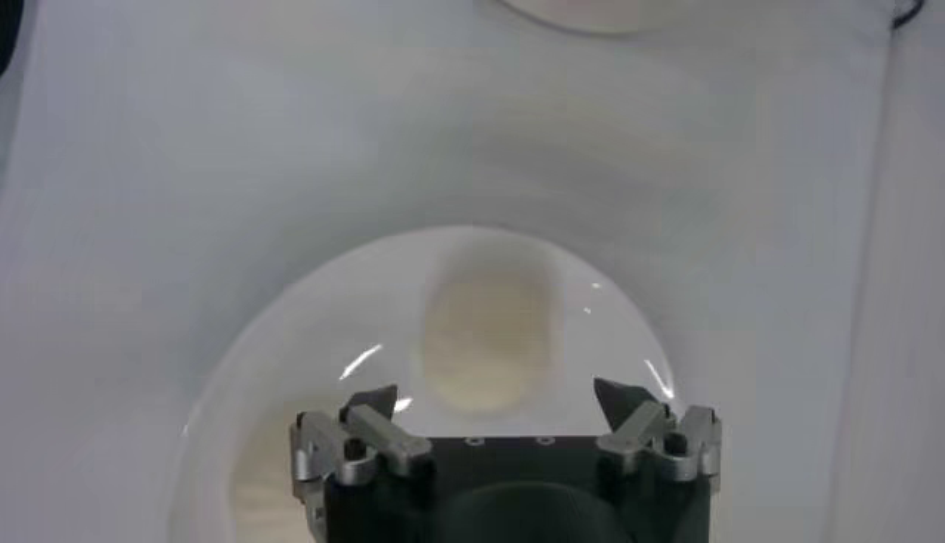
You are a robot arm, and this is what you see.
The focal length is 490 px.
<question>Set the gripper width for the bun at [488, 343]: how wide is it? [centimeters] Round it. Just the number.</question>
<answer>8</answer>
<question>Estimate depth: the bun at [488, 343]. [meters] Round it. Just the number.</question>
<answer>0.31</answer>
